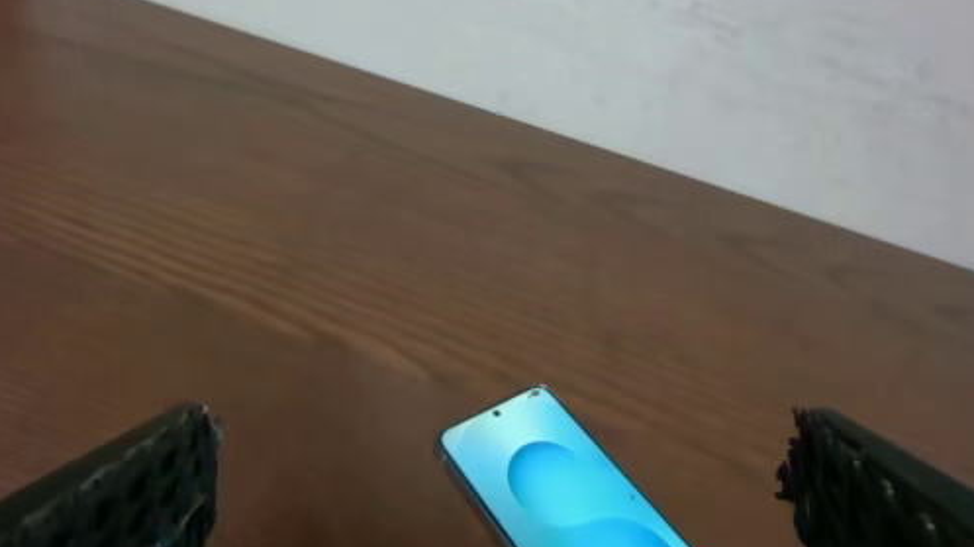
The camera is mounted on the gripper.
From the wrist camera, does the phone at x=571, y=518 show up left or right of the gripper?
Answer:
Right
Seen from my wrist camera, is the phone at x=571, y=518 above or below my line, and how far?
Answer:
Down by 158 mm
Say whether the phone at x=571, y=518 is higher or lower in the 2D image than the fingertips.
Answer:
Lower
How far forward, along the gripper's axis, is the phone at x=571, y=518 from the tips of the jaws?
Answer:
113 mm
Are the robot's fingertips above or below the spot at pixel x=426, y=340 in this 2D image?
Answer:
Below
